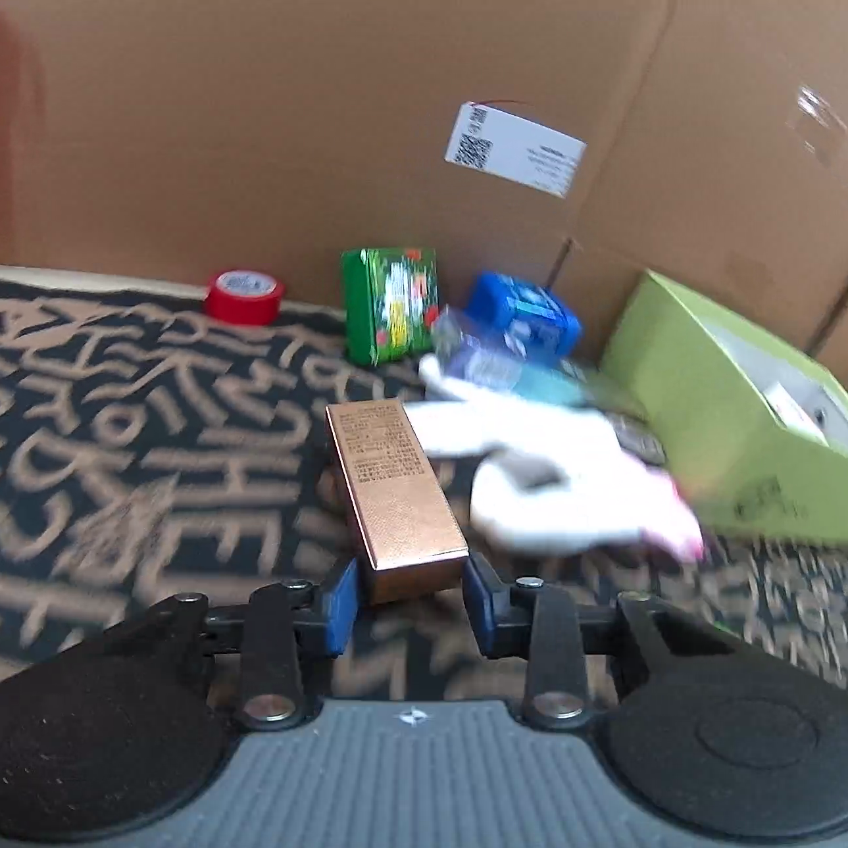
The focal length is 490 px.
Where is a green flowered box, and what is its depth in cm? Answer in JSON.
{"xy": [391, 286], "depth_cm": 25.5}
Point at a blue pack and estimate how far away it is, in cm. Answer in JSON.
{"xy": [508, 304], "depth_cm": 26.8}
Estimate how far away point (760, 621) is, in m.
0.21
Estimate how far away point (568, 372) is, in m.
0.27
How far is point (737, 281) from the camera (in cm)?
32.2
